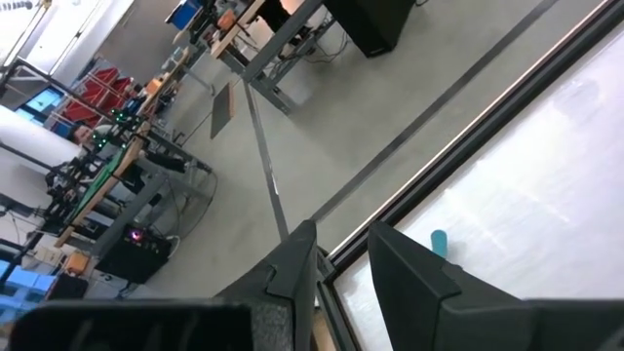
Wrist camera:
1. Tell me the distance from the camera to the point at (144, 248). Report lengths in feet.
~10 feet
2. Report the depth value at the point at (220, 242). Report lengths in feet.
~8 feet
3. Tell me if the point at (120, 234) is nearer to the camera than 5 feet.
no
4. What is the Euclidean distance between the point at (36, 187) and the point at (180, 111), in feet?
~9 feet
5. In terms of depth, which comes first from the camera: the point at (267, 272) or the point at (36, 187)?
the point at (267, 272)
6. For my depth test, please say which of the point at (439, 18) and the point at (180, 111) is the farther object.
the point at (180, 111)
